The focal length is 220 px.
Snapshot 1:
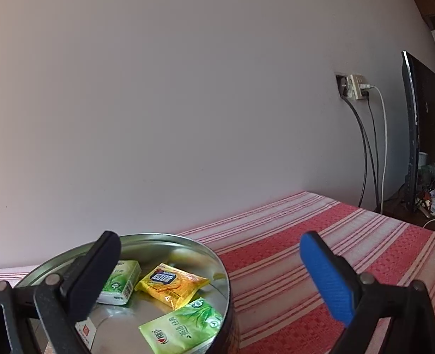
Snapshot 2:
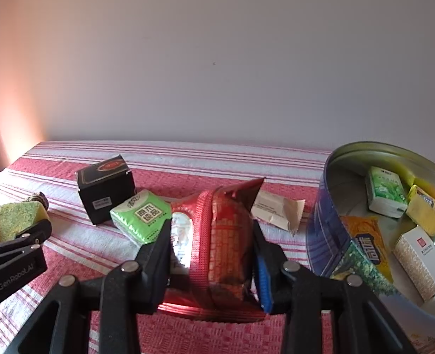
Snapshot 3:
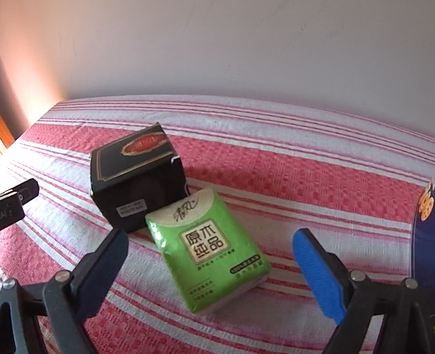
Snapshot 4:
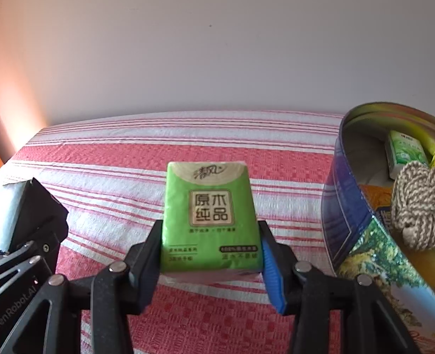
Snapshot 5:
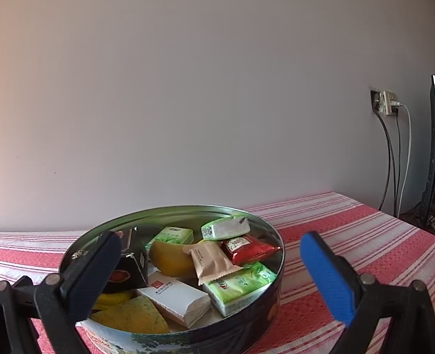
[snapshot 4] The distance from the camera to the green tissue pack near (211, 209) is 102 millimeters.
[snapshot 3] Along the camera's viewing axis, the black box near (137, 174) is 121 millimeters out.
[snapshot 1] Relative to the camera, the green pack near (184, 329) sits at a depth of 151 millimeters.
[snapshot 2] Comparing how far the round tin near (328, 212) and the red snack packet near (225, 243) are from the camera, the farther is the round tin.
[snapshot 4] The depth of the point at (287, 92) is 305 millimeters.
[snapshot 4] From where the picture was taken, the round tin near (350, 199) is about 108 millimeters away.
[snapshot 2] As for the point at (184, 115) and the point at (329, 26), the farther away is the point at (184, 115).
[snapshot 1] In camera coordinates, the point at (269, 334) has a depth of 162 millimeters.
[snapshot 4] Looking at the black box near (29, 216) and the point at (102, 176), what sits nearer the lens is the black box near (29, 216).
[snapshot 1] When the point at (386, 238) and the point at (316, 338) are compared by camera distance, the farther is the point at (386, 238).
